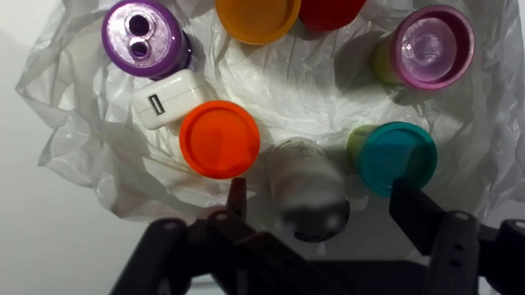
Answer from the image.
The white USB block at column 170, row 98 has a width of 2.7 cm.
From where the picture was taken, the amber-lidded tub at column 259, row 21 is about 18.1 cm away.
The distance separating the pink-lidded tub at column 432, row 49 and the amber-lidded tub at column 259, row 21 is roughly 11.0 cm.
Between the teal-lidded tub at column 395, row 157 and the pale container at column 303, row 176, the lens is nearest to the pale container.
